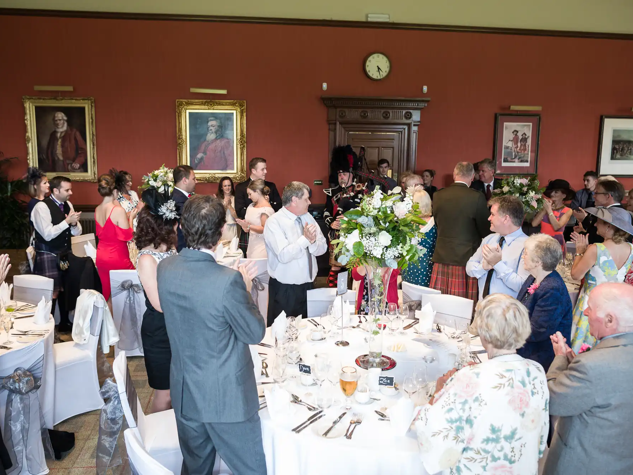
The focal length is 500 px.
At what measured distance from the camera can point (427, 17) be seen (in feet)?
29.0

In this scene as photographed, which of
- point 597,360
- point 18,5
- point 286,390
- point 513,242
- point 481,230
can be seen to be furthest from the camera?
point 18,5

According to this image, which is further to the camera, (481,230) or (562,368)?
(481,230)

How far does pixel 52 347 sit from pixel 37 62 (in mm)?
6684

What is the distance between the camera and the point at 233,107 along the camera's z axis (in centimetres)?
871

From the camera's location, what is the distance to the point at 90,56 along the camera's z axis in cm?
845

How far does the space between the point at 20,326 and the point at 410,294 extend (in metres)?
2.96

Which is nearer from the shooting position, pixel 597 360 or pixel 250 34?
pixel 597 360

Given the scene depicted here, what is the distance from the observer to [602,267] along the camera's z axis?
12.2ft

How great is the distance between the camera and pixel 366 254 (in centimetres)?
291

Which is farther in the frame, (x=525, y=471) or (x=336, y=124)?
(x=336, y=124)

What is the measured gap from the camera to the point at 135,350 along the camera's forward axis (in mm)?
5003

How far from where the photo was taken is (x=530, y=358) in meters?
2.97

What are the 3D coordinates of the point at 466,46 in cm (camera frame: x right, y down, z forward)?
(272, -346, 894)

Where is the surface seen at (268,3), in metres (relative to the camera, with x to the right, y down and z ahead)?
(-0.83, -4.06, 8.59)

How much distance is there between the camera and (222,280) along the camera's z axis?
6.85 ft

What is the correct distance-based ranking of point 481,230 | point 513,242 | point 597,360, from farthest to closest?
point 481,230, point 513,242, point 597,360

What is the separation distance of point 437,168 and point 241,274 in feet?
25.2

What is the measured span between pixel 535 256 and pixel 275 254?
217 cm

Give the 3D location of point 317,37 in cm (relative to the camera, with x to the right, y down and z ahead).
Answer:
(2, -351, 869)

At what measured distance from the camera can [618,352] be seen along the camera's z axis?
6.37 feet

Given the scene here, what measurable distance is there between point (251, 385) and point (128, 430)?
1.75 ft

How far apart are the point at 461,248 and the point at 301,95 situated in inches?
198
